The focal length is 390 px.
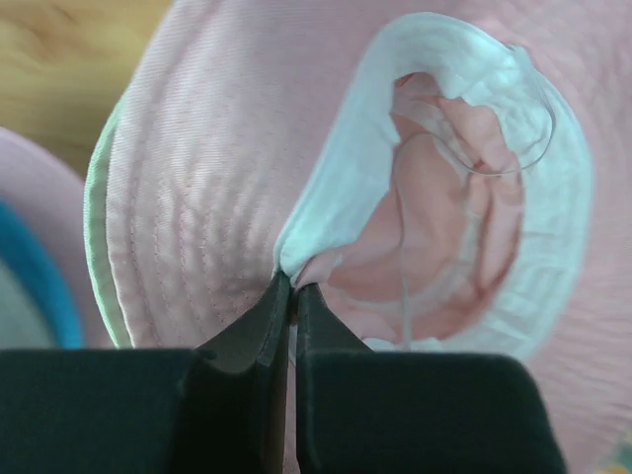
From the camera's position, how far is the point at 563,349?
17.6 centimetres

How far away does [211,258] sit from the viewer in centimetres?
12.5

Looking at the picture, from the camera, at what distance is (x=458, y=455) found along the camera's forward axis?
0.028 meters

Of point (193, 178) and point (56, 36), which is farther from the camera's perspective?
point (56, 36)

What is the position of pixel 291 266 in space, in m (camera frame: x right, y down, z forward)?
(-0.007, 0.011, 0.130)

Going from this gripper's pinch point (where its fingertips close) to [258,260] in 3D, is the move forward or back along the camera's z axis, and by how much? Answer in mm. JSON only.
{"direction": "back", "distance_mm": 19}

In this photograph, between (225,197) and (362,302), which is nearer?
(225,197)

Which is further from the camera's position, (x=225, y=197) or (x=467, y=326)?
(x=467, y=326)

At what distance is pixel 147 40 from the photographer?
0.355 m

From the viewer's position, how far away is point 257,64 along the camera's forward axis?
11.0 cm

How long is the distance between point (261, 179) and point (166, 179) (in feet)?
0.093

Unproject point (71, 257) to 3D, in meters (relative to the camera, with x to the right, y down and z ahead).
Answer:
(-0.158, 0.015, 0.249)

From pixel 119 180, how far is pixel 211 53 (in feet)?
0.146

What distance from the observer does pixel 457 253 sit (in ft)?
0.622

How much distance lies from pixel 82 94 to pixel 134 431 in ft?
1.448

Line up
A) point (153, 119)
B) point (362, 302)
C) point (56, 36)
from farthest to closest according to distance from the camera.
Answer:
point (56, 36) > point (362, 302) > point (153, 119)

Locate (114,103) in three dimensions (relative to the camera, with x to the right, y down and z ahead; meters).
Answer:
(-0.195, -0.129, 0.374)

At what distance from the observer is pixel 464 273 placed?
19.1 centimetres

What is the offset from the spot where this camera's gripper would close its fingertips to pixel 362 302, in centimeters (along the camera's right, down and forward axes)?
(2.9, 1.1, 2.5)

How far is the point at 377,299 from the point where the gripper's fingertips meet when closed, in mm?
47

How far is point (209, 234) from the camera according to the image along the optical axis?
12.2 centimetres

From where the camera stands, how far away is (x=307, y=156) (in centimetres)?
12.2

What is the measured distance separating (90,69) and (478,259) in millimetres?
394

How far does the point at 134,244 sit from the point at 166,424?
0.315 ft

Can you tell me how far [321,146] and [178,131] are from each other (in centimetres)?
4.4

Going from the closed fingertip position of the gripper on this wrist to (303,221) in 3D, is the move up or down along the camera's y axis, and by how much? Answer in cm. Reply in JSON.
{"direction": "up", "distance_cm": 2.4}

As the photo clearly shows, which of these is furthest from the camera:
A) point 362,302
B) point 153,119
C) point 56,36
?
point 56,36
